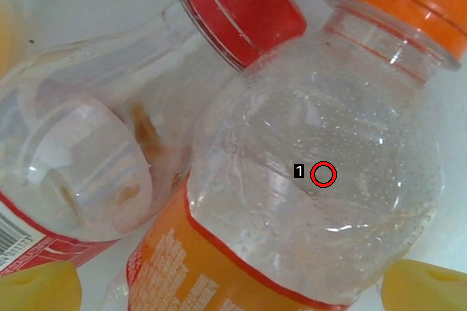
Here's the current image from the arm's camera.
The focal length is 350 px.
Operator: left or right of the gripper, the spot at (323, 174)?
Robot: right
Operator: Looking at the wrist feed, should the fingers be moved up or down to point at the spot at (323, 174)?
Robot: up
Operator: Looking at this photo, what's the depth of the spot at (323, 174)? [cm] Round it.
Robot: 7 cm
